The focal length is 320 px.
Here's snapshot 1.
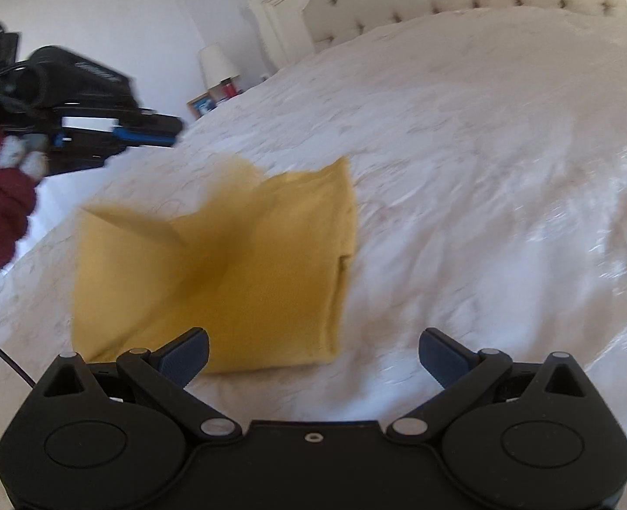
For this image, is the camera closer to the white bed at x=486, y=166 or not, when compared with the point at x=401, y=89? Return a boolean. True
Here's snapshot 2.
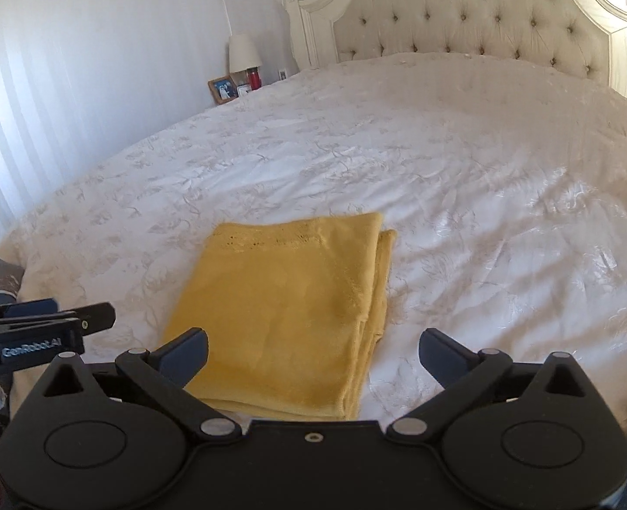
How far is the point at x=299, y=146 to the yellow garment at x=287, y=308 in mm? 480 mm.
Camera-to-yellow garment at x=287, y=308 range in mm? 281 mm.
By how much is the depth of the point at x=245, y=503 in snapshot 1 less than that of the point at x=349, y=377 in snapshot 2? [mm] 182 mm.
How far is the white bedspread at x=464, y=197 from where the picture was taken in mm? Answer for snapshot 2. 414 mm.
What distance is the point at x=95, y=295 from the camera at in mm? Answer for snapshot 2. 380 mm.
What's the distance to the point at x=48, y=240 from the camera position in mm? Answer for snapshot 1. 680 mm.
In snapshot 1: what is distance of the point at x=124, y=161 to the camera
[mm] 1422 mm.
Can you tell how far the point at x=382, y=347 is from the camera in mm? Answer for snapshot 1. 173 mm.
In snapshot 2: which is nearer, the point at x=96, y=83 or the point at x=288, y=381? The point at x=288, y=381.
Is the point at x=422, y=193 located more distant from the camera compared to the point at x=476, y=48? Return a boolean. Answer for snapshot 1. False
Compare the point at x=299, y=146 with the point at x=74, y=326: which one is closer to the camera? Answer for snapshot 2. The point at x=74, y=326.
